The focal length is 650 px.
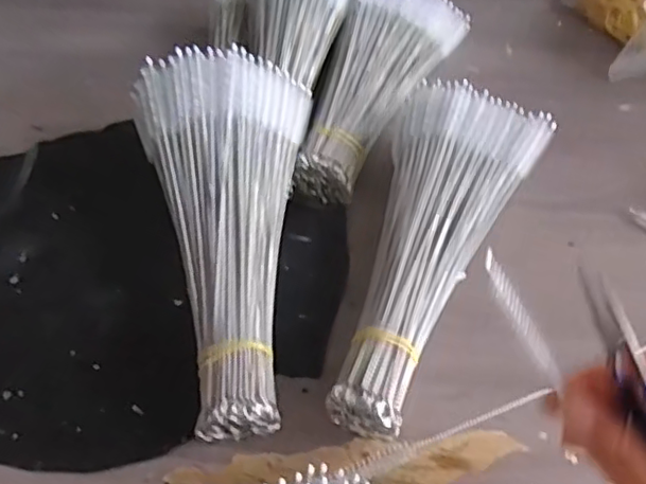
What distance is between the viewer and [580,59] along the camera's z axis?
0.575 metres

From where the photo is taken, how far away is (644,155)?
48.7 centimetres

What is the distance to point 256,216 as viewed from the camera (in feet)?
1.367

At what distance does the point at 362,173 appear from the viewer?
499mm

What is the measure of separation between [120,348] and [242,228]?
0.112 metres

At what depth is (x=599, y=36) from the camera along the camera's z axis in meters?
0.592

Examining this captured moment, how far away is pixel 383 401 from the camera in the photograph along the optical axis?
1.128 ft

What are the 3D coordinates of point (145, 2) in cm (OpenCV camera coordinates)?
(-18.9, -25.9, 72.0)

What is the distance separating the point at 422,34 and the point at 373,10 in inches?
1.93

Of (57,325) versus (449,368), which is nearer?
(449,368)

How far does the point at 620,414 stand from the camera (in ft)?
0.796

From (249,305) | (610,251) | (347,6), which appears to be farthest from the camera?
(347,6)

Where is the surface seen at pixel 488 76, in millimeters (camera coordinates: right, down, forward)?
(147, -147, 558)

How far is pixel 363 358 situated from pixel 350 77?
0.270m

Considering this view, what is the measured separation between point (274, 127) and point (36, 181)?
0.695 ft

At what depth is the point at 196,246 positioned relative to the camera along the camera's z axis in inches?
15.88

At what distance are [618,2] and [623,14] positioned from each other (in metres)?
0.014

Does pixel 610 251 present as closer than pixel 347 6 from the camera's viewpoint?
Yes

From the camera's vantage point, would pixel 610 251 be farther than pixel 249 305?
Yes

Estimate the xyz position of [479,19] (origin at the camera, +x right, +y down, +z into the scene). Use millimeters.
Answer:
(157, -224, 630)

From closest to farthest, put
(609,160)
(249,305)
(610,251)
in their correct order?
(249,305), (610,251), (609,160)

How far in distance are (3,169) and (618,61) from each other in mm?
529

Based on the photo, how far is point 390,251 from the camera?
408 millimetres
